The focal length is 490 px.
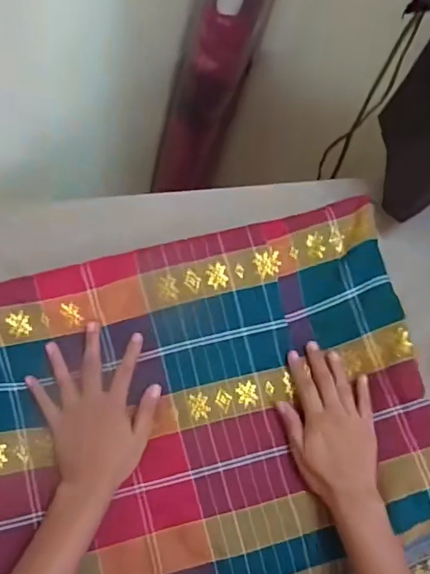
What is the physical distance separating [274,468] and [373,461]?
0.098 metres

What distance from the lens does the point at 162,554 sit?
1.390ft

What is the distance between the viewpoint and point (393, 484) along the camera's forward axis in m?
0.471

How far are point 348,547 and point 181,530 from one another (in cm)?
15.4

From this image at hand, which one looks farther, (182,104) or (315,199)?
(182,104)

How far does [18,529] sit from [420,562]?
1.269 ft

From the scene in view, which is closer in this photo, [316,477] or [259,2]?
[316,477]

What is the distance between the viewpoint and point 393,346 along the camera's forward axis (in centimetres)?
50.7

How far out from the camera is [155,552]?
0.425 metres

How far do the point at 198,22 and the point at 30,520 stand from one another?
2.078 feet

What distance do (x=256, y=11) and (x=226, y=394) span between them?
0.484 meters

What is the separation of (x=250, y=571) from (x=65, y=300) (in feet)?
1.068

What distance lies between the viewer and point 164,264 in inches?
20.64

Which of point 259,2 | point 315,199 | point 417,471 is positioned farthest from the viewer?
point 259,2

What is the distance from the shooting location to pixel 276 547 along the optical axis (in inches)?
17.10

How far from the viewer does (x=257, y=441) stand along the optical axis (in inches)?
19.13

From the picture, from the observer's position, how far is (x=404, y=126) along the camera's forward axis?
1.796 feet

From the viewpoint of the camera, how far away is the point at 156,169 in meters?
0.971

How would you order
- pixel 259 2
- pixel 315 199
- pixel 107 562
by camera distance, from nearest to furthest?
pixel 107 562 → pixel 315 199 → pixel 259 2

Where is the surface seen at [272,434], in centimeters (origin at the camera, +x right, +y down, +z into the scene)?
(6.0, 15.5, 49.3)

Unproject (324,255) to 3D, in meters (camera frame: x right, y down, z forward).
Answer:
(0.117, -0.028, 0.543)

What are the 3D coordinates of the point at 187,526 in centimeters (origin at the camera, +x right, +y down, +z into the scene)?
(-2.6, 22.8, 43.5)
